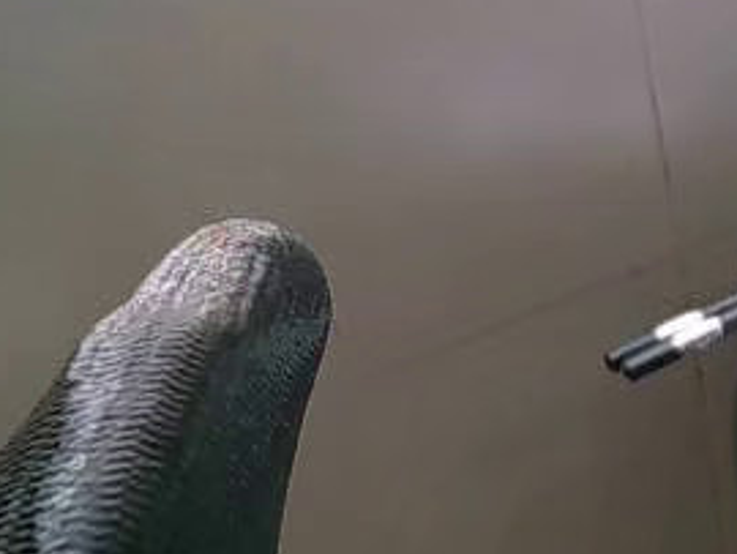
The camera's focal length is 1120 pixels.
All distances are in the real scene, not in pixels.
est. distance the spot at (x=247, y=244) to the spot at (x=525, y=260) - 46.6 cm.
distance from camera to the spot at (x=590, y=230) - 56.0 cm.
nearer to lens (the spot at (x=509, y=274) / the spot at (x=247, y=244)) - The spot at (x=247, y=244).
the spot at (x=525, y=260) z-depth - 55.1 cm.
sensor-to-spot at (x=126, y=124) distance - 46.7 cm.
